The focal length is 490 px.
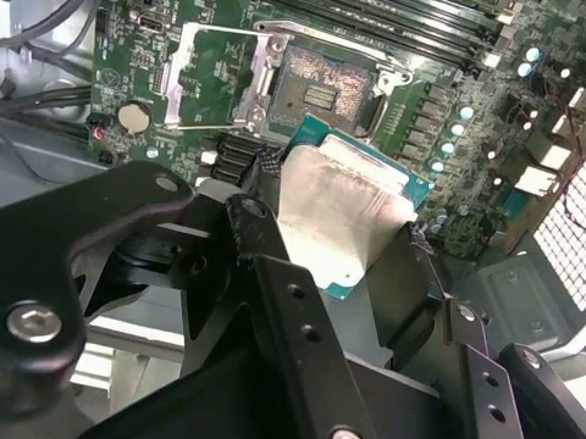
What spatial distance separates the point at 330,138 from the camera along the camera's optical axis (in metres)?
0.136

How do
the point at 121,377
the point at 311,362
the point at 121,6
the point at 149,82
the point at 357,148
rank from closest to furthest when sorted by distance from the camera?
the point at 311,362 → the point at 357,148 → the point at 121,6 → the point at 149,82 → the point at 121,377

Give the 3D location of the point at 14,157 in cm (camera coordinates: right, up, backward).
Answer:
(-18.4, 4.1, -32.2)

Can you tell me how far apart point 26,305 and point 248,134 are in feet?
0.912

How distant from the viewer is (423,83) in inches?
12.12

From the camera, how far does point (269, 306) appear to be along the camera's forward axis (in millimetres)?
80

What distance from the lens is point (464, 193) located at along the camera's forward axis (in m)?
0.350

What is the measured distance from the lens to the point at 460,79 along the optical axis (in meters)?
0.307

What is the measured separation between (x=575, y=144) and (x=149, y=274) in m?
0.294

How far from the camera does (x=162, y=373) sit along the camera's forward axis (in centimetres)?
40.3

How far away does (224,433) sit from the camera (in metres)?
0.063

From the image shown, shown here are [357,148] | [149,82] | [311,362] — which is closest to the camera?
[311,362]

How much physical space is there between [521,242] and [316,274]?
9.12 inches

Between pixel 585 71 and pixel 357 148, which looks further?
pixel 585 71

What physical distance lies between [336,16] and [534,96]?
0.448 ft

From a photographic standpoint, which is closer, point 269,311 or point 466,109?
point 269,311

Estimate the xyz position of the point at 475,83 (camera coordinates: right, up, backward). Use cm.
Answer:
(11.6, 8.6, -30.7)

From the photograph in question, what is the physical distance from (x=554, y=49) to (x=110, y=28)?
0.884 feet

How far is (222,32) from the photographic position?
297 millimetres

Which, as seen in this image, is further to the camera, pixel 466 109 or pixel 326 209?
pixel 466 109

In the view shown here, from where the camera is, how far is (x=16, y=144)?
0.333m

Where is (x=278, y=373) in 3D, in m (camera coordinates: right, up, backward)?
(-0.002, -0.022, -0.069)

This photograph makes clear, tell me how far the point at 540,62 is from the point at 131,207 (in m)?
0.290
